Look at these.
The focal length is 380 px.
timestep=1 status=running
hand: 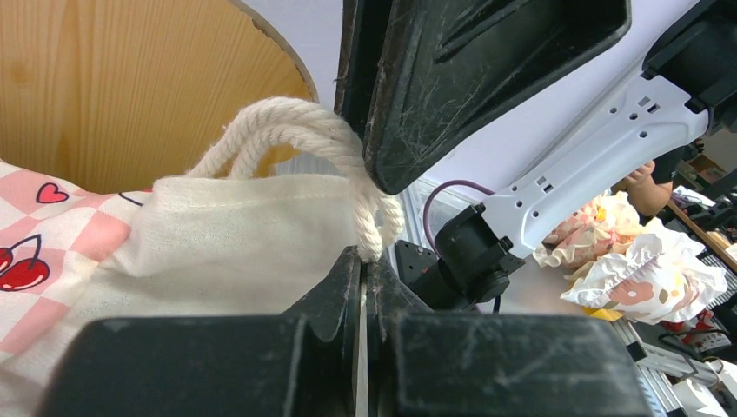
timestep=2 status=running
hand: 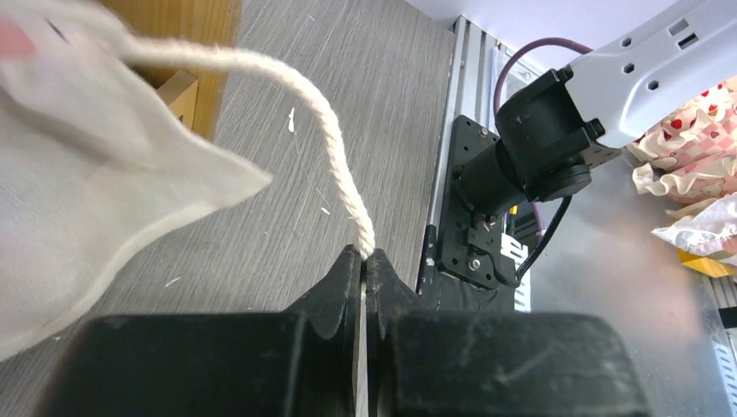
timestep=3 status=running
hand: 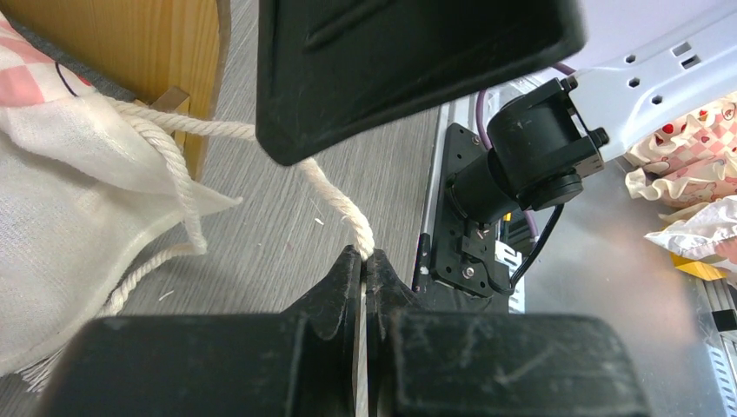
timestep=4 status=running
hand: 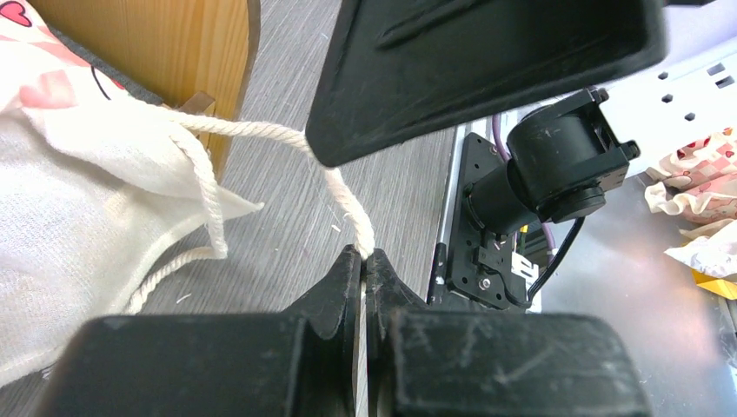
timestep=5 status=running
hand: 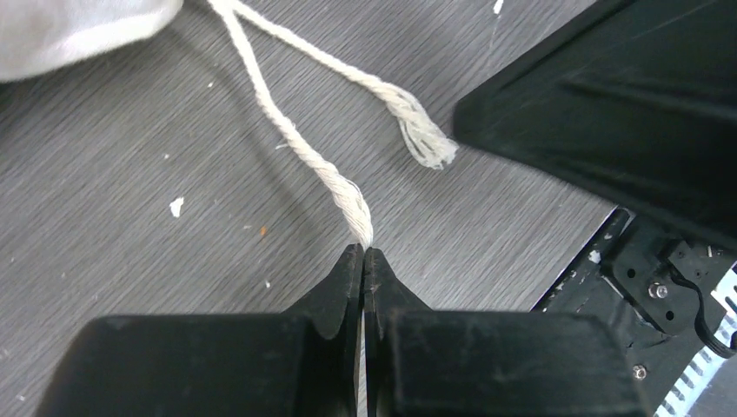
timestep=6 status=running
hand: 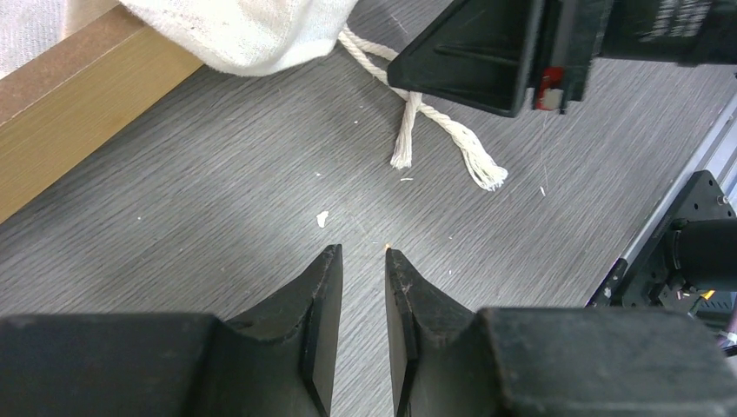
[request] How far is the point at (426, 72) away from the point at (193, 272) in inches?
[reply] 6.4 in
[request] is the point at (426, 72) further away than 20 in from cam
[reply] no
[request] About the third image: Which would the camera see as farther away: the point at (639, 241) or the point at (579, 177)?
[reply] the point at (639, 241)
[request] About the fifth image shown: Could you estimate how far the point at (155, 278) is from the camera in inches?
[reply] 7.7 in
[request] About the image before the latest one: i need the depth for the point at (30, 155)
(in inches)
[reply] 7.3 in
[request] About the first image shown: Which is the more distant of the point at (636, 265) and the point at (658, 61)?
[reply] the point at (636, 265)
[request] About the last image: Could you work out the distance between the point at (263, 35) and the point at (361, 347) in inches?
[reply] 7.0 in
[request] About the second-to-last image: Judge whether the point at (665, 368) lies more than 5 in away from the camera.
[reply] yes
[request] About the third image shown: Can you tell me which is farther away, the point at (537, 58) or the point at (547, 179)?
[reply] the point at (547, 179)
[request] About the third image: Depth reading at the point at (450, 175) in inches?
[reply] 15.6 in
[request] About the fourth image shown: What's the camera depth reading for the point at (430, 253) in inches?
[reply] 13.7 in
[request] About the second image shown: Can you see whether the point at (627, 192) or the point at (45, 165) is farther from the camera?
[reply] the point at (627, 192)
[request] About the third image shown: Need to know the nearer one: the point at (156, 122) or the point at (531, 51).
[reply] the point at (531, 51)
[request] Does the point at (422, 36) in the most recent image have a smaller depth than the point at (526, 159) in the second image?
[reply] yes
